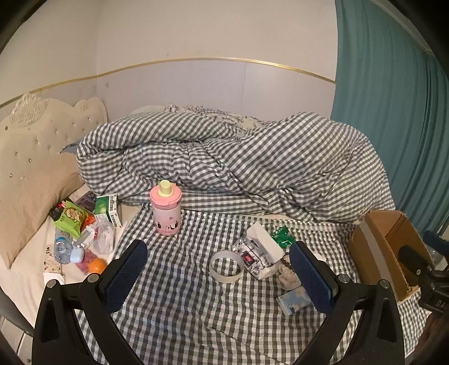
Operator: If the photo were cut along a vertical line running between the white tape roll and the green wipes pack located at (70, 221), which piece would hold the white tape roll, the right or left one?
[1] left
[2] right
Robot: [2]
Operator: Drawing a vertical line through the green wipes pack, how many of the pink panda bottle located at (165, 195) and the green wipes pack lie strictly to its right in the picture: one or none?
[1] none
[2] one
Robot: [2]
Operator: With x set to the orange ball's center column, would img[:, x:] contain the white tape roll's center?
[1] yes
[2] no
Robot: [1]
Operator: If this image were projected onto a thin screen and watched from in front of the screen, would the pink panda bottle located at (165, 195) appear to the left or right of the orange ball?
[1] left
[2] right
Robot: [2]
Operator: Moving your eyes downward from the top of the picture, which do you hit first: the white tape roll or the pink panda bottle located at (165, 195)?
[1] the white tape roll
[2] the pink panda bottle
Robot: [2]
